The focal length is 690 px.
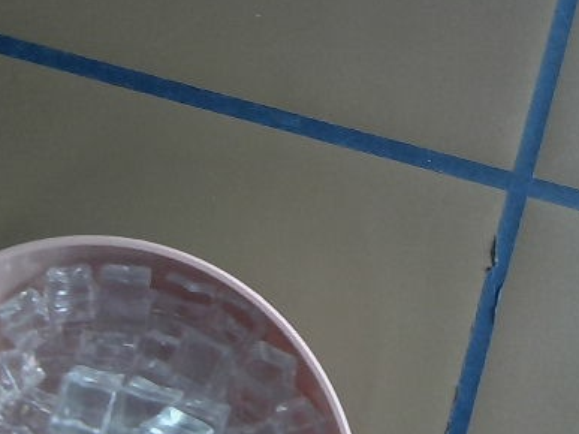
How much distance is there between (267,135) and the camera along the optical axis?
1.167 feet

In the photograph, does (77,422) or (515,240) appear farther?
(515,240)

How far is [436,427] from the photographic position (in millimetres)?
347

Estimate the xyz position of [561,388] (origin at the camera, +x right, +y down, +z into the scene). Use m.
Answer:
(0.136, 0.086, 0.340)

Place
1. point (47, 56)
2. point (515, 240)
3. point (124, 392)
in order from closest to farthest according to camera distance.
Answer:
1. point (124, 392)
2. point (515, 240)
3. point (47, 56)

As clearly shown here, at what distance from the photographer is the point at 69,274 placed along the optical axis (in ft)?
1.014

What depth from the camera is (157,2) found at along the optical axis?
1.188ft

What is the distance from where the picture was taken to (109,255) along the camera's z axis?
0.949ft

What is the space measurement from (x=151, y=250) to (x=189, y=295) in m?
0.058

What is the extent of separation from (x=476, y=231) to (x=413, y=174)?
0.043 meters

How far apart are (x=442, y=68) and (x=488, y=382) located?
0.161m

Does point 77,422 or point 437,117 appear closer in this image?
point 77,422

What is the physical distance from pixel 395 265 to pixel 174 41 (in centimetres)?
16.3

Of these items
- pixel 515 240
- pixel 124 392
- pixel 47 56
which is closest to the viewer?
pixel 124 392

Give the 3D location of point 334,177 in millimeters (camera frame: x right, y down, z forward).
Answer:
(23, -20, 352)

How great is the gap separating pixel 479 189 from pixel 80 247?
19.1 cm

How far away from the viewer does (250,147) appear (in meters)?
0.357

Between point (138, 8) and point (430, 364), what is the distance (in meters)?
0.236

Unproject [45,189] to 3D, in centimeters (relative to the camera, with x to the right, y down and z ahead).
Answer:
(-12.5, -1.5, 36.8)

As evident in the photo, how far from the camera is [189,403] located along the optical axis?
307mm

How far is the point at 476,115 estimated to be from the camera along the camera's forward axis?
34.4 cm

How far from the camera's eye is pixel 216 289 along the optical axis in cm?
31.4

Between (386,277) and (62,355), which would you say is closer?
(62,355)
